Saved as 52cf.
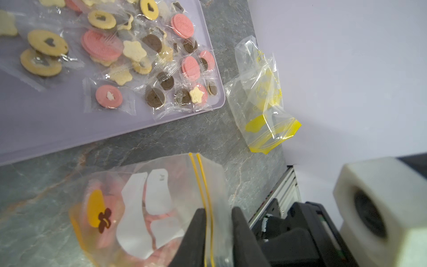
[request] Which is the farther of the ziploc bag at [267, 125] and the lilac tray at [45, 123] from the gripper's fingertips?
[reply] The ziploc bag.
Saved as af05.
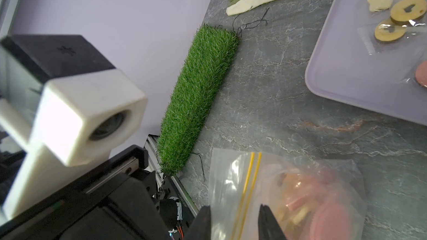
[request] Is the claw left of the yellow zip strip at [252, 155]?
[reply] Yes.
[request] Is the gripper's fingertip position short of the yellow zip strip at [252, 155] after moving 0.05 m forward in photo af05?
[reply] No.
